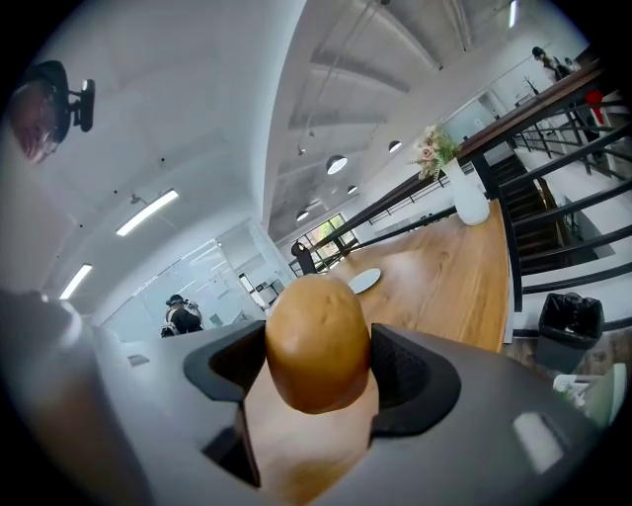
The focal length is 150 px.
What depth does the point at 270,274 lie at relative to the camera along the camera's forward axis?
20.008 ft

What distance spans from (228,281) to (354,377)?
3493mm

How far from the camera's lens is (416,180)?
22.93 inches

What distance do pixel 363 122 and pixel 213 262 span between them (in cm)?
597.0

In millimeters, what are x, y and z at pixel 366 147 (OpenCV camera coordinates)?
(2147, -4508, 5577)

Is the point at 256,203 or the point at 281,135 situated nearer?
the point at 281,135

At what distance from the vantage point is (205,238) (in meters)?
2.89

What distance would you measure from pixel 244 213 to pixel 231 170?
108.7 centimetres

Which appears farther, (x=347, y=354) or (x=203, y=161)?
(x=203, y=161)

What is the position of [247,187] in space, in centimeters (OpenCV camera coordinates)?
(-159.8, -145.4, 306.6)

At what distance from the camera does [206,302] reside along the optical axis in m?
2.66

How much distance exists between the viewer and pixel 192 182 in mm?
2446

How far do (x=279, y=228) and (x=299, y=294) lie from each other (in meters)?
6.75

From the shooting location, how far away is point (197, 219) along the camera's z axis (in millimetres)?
2886

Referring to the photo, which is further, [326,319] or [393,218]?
[393,218]

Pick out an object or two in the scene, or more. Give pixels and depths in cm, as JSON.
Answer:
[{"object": "food", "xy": [317, 336], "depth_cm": 7.2}]

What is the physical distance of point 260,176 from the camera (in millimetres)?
2013

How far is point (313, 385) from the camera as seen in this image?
66 mm
